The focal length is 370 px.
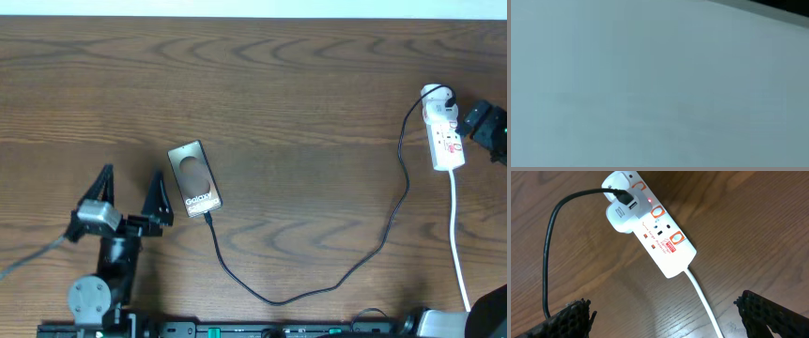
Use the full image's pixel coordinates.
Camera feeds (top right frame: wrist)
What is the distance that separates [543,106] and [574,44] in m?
0.12

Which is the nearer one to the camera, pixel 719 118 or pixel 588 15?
pixel 588 15

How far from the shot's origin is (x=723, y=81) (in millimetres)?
690

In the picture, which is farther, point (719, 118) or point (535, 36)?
point (719, 118)

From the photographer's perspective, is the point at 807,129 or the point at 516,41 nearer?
the point at 516,41

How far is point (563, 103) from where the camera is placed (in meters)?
0.60

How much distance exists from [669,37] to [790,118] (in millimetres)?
304

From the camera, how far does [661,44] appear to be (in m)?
0.63

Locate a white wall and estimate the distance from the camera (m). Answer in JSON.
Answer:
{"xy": [582, 79], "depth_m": 0.604}

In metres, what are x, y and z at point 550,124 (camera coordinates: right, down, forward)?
(-0.187, 0.070, 0.605)

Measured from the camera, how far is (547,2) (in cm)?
55.5

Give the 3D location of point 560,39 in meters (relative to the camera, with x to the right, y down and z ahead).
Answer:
(-0.162, -0.072, 0.576)

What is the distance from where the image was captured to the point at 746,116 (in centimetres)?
72.4

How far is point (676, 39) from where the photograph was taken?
640mm

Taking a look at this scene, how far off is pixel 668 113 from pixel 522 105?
25.6 centimetres

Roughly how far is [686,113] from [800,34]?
0.845 ft

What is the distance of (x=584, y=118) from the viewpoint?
62.2cm

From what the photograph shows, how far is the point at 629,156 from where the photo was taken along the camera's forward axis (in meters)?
0.67
